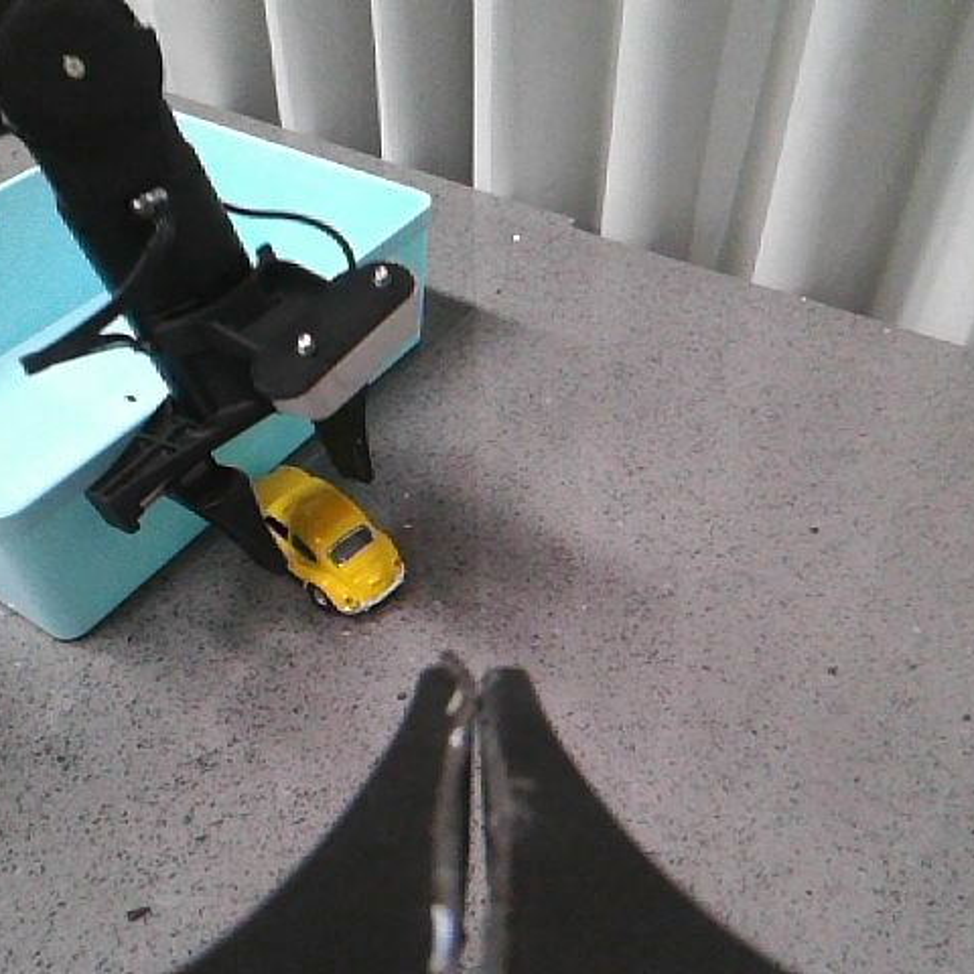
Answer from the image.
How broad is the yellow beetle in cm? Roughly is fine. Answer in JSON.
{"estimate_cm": 5}
